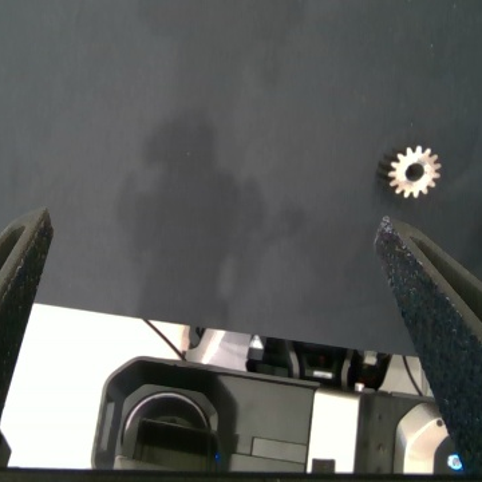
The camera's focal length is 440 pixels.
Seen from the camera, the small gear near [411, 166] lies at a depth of 35.7 cm.
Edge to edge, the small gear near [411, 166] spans 4.1 cm.
